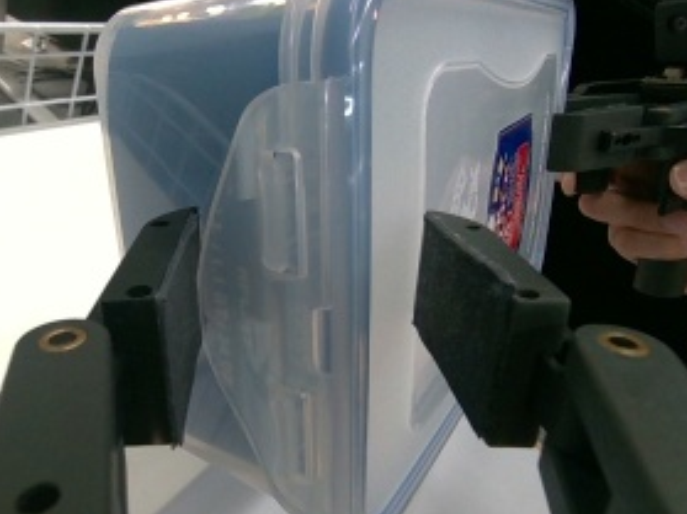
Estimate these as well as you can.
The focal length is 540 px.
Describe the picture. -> A clear plastic container with a latched lid stands on its side between a gripper's two black jaws, with a hand holding another black device at the right.
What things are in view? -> Clear plastic container, black grippers, a hand, white wire rack
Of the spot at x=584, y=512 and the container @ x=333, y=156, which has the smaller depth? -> spot at x=584, y=512
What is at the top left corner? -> A white wire grid
